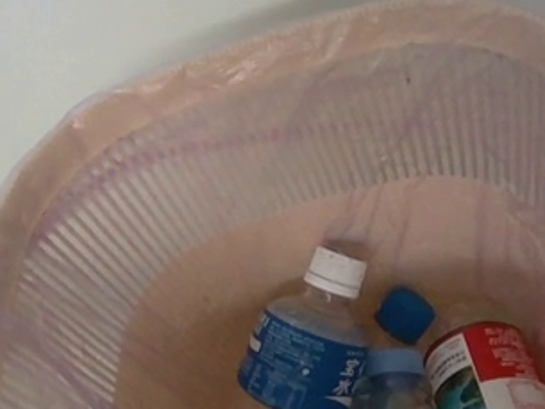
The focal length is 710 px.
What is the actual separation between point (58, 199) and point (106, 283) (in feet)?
0.178

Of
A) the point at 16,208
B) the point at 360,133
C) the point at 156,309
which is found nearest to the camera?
the point at 16,208

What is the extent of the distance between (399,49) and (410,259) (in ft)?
0.488

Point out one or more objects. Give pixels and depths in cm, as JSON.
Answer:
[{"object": "bin", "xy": [133, 290], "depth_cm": 36.3}]

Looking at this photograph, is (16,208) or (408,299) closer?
(16,208)

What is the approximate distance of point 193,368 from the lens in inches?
16.36

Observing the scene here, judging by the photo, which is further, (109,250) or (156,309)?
(156,309)

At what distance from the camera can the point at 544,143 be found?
28.1cm

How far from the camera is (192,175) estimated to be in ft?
1.137

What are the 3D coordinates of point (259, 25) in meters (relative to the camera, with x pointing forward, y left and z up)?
(0.454, 0.008, 0.113)

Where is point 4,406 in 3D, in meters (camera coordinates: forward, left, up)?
(0.260, 0.103, -0.077)

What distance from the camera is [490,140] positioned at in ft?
1.046

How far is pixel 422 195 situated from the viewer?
36.8 cm

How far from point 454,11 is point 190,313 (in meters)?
0.220

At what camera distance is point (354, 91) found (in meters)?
0.317

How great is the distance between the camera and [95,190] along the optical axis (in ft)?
1.068

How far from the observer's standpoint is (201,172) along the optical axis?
0.346 metres

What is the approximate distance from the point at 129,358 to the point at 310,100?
160mm
